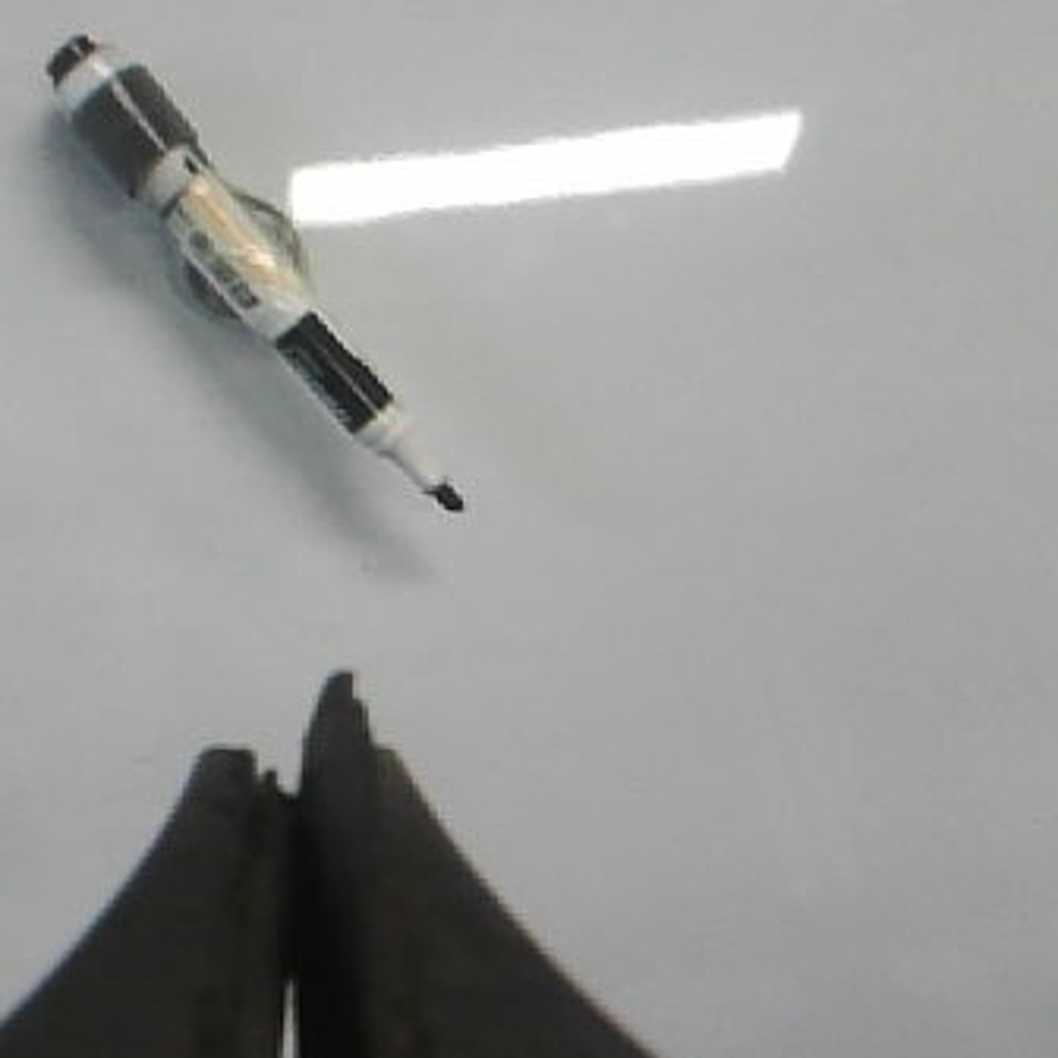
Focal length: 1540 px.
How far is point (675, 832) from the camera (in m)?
0.401
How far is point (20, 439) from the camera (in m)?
0.382
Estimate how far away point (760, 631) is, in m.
0.396
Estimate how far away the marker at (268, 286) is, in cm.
35.5
